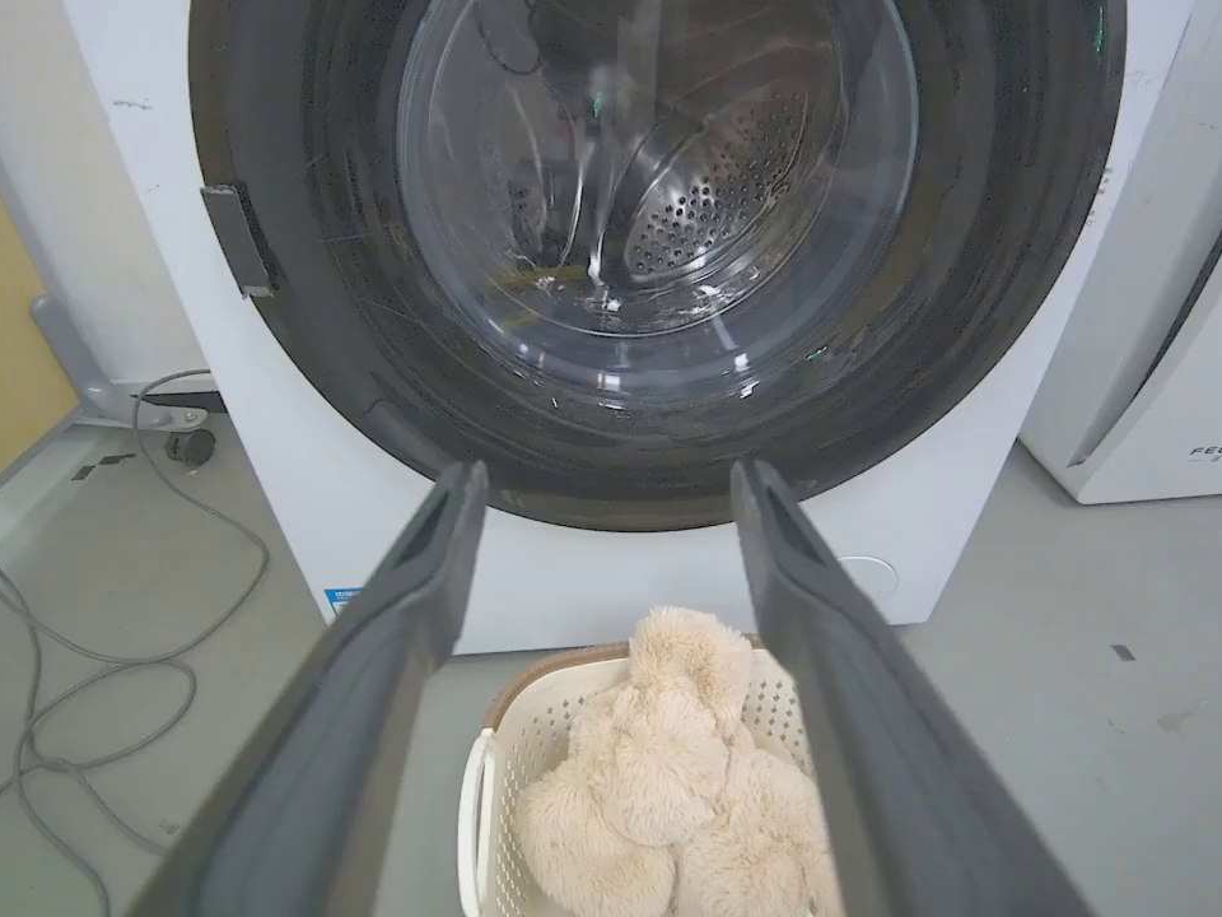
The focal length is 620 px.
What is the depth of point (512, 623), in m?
0.600
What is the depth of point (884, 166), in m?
0.372
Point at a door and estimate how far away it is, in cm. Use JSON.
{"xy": [323, 317], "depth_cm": 37.0}
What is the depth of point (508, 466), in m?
0.441
